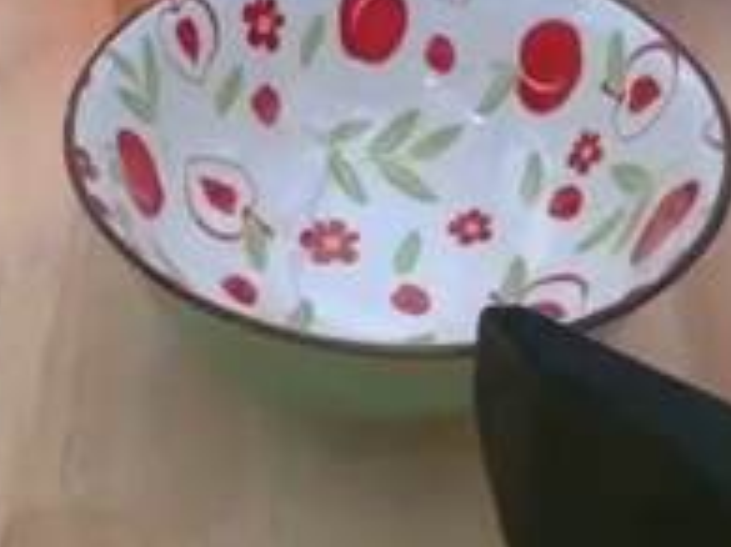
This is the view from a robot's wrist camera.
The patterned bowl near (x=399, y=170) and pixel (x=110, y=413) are 8.6 centimetres apart.
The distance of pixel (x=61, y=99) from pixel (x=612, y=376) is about 25.2 centimetres.
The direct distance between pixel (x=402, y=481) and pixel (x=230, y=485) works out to 3.3 centimetres.
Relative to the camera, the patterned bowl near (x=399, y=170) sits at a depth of 28.1 centimetres.
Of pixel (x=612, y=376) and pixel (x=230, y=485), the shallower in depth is pixel (x=612, y=376).
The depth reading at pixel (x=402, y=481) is 24.1 centimetres.
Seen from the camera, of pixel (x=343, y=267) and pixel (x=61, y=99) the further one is pixel (x=61, y=99).
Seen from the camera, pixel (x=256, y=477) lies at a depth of 23.9 centimetres.
